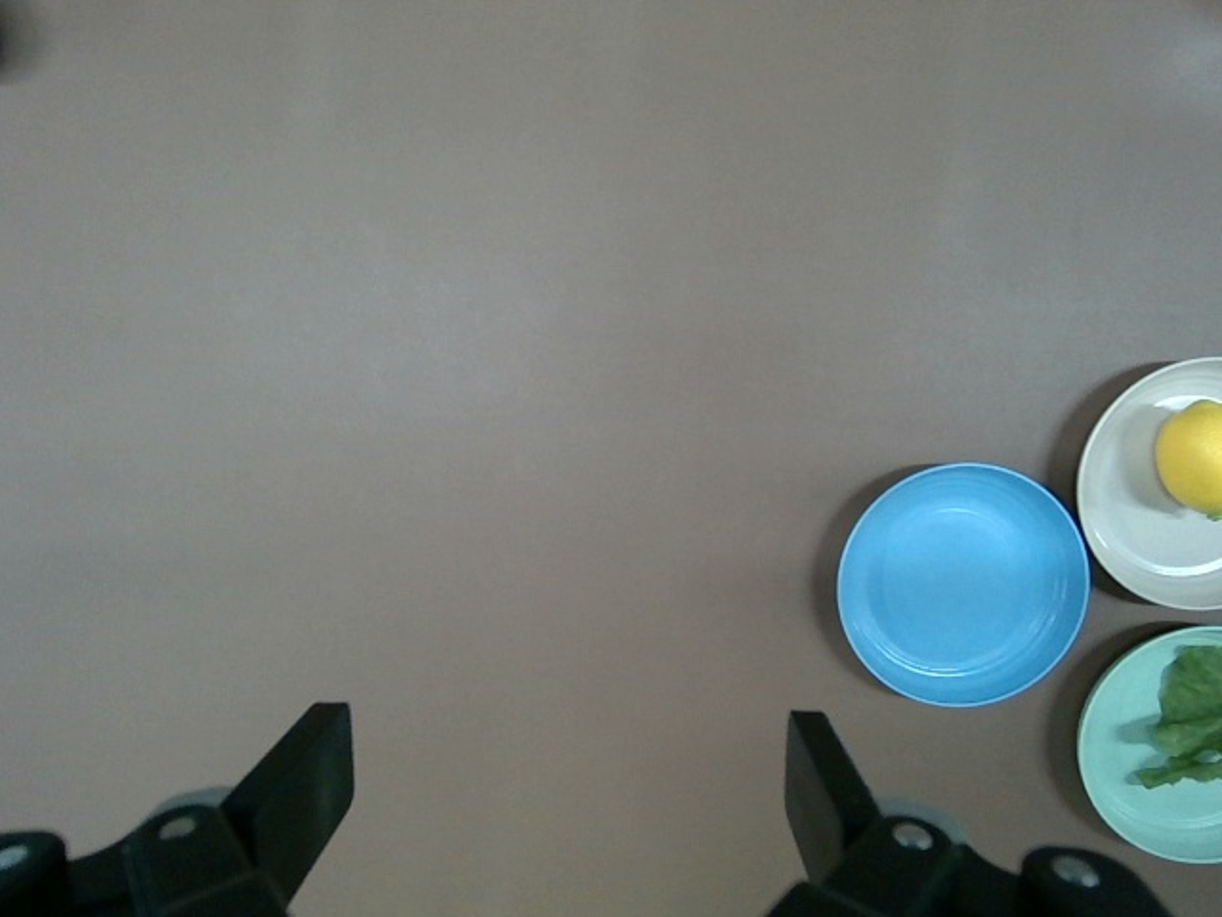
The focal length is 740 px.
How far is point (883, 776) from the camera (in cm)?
62.0
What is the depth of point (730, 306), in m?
0.592
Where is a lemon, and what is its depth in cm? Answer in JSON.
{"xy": [1190, 434], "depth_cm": 55.2}
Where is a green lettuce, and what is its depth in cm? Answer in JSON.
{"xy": [1186, 734], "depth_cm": 59.4}
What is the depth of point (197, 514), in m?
0.624
